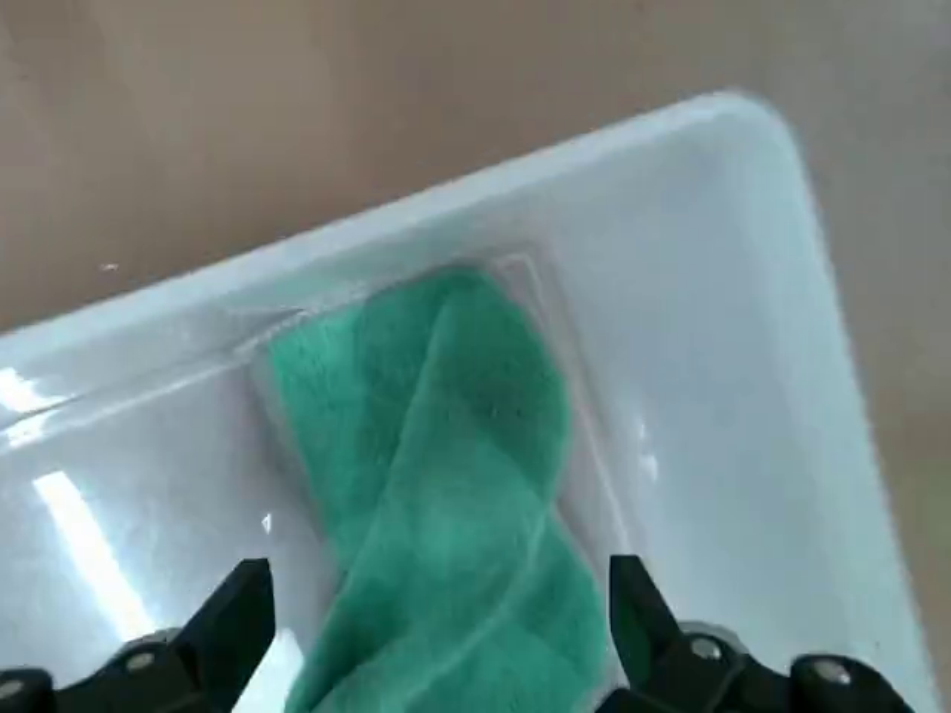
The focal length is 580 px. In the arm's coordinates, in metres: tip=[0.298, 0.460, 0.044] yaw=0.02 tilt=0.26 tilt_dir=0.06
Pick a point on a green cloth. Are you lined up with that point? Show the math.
Green cloth: at (424, 400)
Spot straight below the gripper: (436, 539)
Error right in the picture ≈ -0.002 m
Error up in the picture ≈ 0.040 m
Picture right, in the arm's axes = (cos(yaw), sin(yaw)) = (cos(0.02), sin(0.02)) = (1.000, 0.020)
Picture up, in the arm's axes = (-sin(yaw), cos(yaw)) = (-0.020, 1.000)
Move = error right × picture right + error up × picture up = -0.002 × (1.000, 0.020) + 0.040 × (-0.020, 1.000) = (-0.003, 0.040) m
New position = tip + move = (0.298, 0.460) + (-0.003, 0.040) = (0.295, 0.500) m
Distance to move = √((-0.003)² + 0.040²) = 0.040 m
Lined up (within 0.02 m)? 0.040 ≥ 0.02, so no
